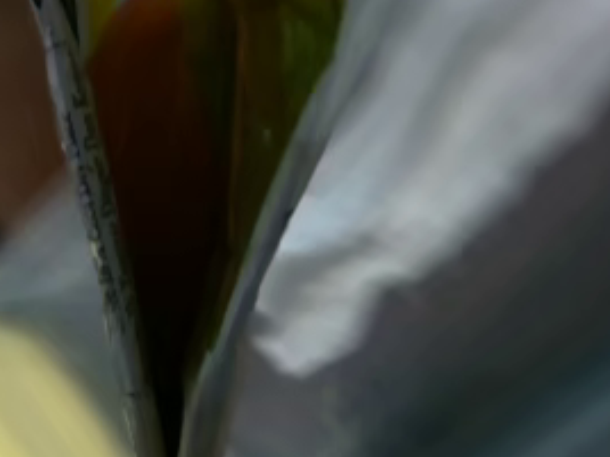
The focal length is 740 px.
Need depth of the spot at pixel <476, 10> from the camera. A rough figure will do.
Answer:
It's 27 centimetres away.
How far away from the viewer does the spot at pixel <383, 283> sit? A rough figure will do.
Answer:
It's 27 centimetres away.
Roughly how far is the spot at pixel <299, 383> from the spot at pixel <533, 262> in the actual scene? A rough figure will do.
Answer:
Approximately 9 centimetres.
Determine whether the spot at pixel <501, 80> is positioned at a distance of less than 66 centimetres from the camera.
Answer:
Yep.
